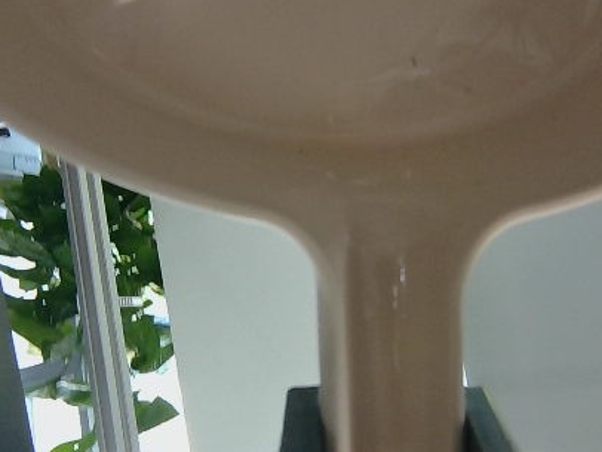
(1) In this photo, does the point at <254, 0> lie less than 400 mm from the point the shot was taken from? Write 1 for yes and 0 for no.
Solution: 1
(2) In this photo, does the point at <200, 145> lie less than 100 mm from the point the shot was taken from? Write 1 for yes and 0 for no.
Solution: 0
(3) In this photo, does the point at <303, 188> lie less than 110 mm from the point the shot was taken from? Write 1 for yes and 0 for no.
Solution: 0
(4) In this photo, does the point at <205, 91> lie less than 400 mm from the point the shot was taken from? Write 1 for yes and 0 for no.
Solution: 1
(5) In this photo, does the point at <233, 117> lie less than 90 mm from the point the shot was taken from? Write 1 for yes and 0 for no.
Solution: 0
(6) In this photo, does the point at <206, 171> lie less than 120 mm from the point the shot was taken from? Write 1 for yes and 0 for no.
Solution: 0
